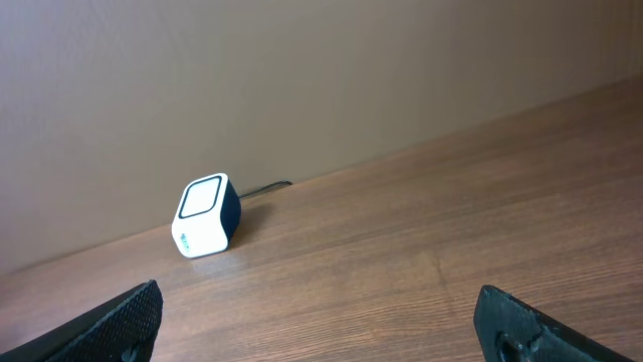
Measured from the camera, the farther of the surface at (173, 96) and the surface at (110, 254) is the surface at (110, 254).
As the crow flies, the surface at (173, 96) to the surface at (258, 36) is 19 centimeters.
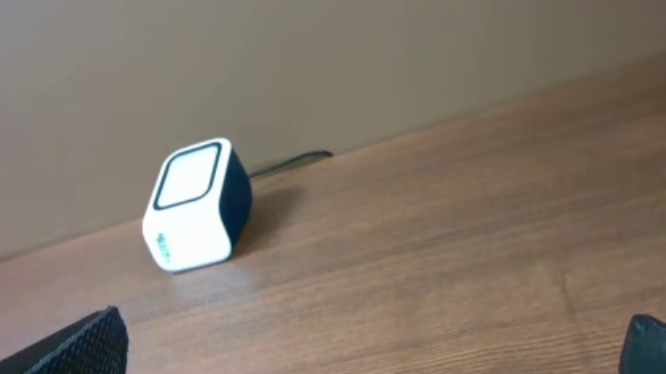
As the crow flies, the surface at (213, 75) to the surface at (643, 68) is 48 centimeters.
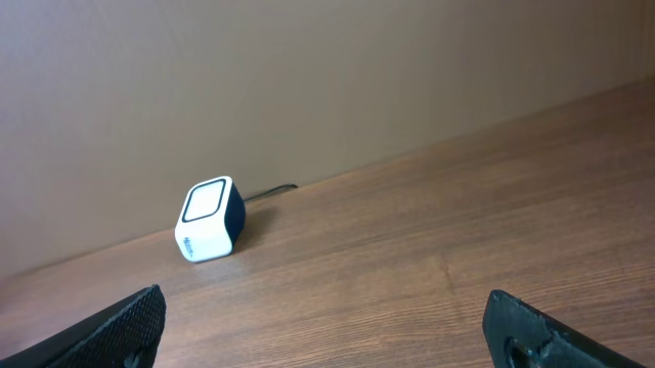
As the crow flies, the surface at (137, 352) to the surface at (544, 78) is 66 centimeters.
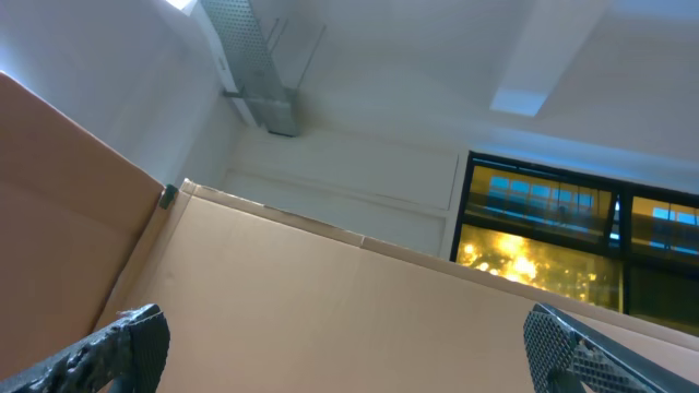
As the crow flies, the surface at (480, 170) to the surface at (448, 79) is 75 centimeters.
